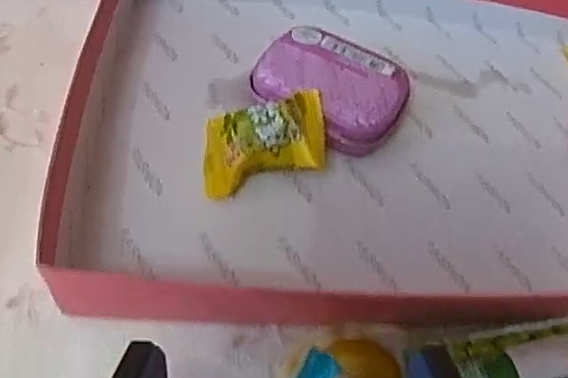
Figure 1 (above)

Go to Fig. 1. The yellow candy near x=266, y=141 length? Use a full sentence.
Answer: The estimate for the length of the yellow candy near x=266, y=141 is 4.5 cm.
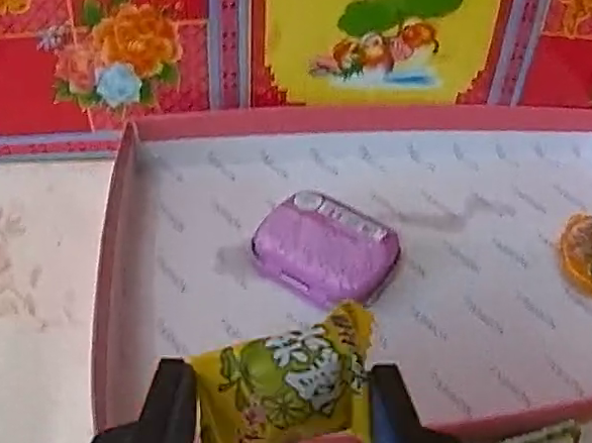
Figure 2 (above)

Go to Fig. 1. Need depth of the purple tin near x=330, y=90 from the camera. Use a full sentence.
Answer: The z-distance from the camera to the purple tin near x=330, y=90 is 20.9 cm.
